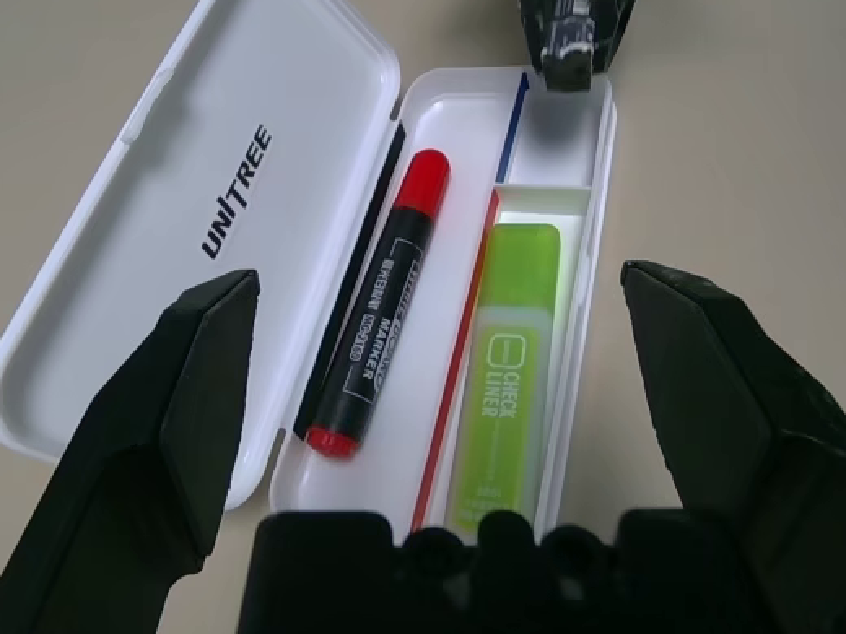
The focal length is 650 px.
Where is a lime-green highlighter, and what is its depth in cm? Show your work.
Pixel: (497, 464)
Endpoints: (468, 378), (545, 388)
Span in the image = sqrt((545 - 468)^2 + (388 - 378)^2) = 78 px
Real span ≈ 2.4 cm
Depth = focal length * real span / span in the image = 650 * 2.4 / 78 = 20.0 cm
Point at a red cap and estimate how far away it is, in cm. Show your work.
Pixel: (420, 192)
Endpoints: (405, 175), (445, 188)
Span in the image = sqrt((445 - 405)^2 + (188 - 175)^2) = 42 px
Real span ≈ 1.7 cm
Depth = focal length * real span / span in the image = 650 * 1.7 / 42 = 26.3 cm
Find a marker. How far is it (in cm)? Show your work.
Pixel: (366, 343)
Endpoints: (358, 295), (406, 311)
Span in the image = sqrt((406 - 358)^2 + (311 - 295)^2) = 51 px
Real span ≈ 1.8 cm
Depth = focal length * real span / span in the image = 650 * 1.8 / 51 = 22.9 cm
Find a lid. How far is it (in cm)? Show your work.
Pixel: (248, 155)
Endpoints: (101, 164), (334, 295)
Span in the image = sqrt((334 - 101)^2 + (295 - 164)^2) = 267 px
Real span ≈ 8.9 cm
Depth = focal length * real span / span in the image = 650 * 8.9 / 267 = 21.7 cm
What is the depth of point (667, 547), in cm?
6.3
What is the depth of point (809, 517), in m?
0.07
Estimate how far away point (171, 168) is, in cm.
20.3
